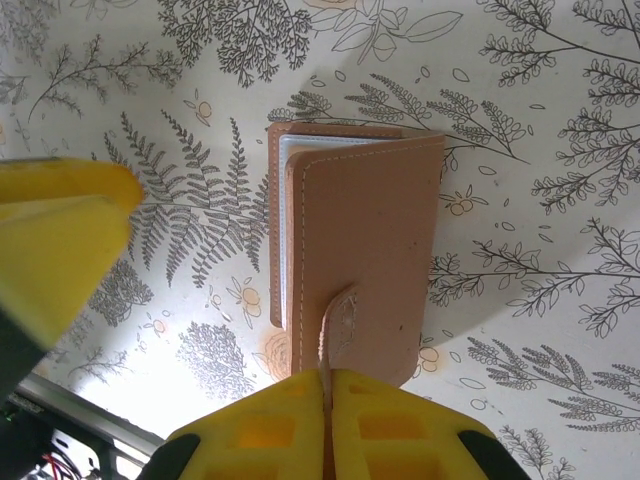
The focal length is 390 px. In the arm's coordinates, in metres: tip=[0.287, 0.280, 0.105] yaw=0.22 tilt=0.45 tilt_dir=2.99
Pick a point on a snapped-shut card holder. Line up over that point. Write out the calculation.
Snapped-shut card holder: at (354, 200)
Spot straight below the gripper: (375, 317)
Offset right in the image ≈ -0.003 m
Offset up in the image ≈ 0.041 m
Image right, in the arm's axes = (cos(yaw), sin(yaw)) = (cos(0.22), sin(0.22)) = (0.976, 0.218)
Image up, in the arm's axes = (-sin(yaw), cos(yaw)) = (-0.218, 0.976)
Move = offset right × image right + offset up × image up = -0.003 × (0.976, 0.218) + 0.041 × (-0.218, 0.976) = (-0.012, 0.039) m
Target = tip + move = (0.287, 0.280) + (-0.012, 0.039) = (0.275, 0.319) m
Length of the move = √((-0.012)² + 0.039²) = 0.041 m
Lined up before the move (within 0.02 m)? 0.041 ≥ 0.02, so no
